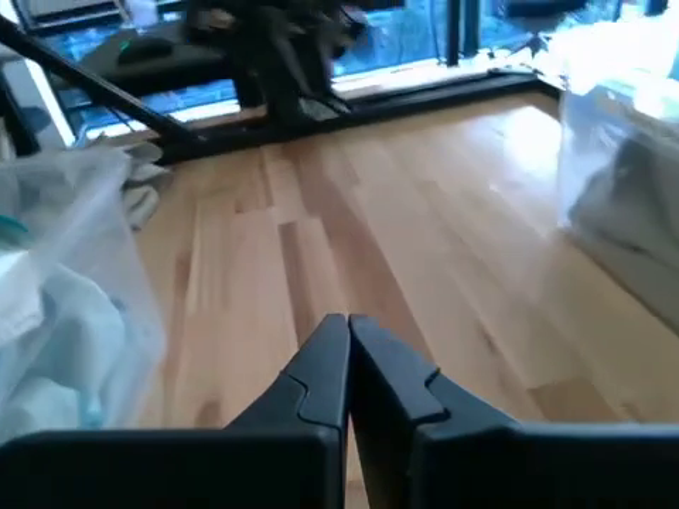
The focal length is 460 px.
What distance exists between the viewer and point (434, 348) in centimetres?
32.3

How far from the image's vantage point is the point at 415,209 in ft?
1.547

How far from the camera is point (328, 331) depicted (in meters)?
0.094

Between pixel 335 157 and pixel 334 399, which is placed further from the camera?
pixel 335 157

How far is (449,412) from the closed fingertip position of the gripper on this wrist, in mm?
48

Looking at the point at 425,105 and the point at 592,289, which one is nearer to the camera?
the point at 592,289

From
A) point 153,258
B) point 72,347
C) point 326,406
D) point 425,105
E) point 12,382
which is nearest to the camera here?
point 326,406

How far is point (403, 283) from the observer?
381mm

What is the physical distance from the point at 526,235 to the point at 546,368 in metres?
0.151

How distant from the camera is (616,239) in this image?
34.6cm

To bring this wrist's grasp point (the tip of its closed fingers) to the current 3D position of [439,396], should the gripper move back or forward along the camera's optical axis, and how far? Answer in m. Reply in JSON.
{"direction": "back", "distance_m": 0.042}

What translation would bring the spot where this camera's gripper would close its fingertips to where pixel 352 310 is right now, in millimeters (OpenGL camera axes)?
(7, -25, -252)

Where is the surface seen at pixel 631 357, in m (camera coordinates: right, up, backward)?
(0.185, -0.065, -0.302)

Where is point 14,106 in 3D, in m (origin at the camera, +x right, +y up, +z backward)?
(-0.410, 0.187, -0.548)

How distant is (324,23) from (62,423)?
0.385m

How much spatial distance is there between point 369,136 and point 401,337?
37.9cm

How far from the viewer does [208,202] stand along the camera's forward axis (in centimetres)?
53.2

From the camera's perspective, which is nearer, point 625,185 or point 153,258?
point 625,185

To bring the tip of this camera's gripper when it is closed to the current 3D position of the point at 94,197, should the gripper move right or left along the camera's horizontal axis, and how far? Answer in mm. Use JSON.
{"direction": "left", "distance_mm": 138}

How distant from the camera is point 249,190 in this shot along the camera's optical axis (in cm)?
54.8

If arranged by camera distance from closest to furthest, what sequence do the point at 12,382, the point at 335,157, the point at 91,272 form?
1. the point at 12,382
2. the point at 91,272
3. the point at 335,157

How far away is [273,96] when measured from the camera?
2.086 ft

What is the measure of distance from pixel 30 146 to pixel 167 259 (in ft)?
1.009

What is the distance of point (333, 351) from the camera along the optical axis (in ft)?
0.274

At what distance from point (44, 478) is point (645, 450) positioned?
46 millimetres

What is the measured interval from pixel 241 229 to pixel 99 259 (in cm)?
20.1

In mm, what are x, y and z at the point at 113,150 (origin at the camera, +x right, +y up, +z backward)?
(-146, 67, -287)
